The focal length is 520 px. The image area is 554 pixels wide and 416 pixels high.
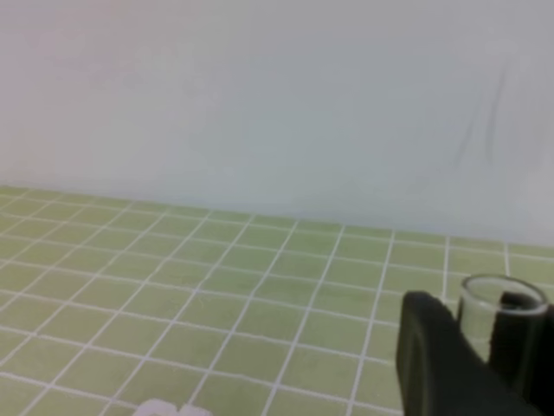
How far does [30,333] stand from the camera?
39.9cm

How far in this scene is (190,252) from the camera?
495 mm

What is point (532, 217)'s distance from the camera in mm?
471

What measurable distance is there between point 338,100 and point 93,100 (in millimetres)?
267

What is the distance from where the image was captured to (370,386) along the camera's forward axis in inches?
13.11

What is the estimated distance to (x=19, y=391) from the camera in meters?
0.346

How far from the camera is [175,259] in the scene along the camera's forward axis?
0.484m

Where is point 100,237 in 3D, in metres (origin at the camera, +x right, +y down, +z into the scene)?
(-0.168, 0.014, 0.530)

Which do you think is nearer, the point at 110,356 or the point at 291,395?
the point at 291,395

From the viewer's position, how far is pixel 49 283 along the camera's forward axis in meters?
0.458

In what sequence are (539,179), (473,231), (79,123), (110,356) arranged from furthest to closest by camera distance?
(79,123) → (473,231) → (539,179) → (110,356)

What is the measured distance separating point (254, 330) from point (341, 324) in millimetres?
65

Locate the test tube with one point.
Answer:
[502, 298]

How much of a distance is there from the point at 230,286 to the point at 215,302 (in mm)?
24

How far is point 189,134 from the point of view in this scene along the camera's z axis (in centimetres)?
54.8

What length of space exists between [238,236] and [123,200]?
16.8cm

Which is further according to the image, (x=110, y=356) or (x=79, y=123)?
(x=79, y=123)

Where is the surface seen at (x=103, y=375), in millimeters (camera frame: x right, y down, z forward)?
(-110, 102, 354)
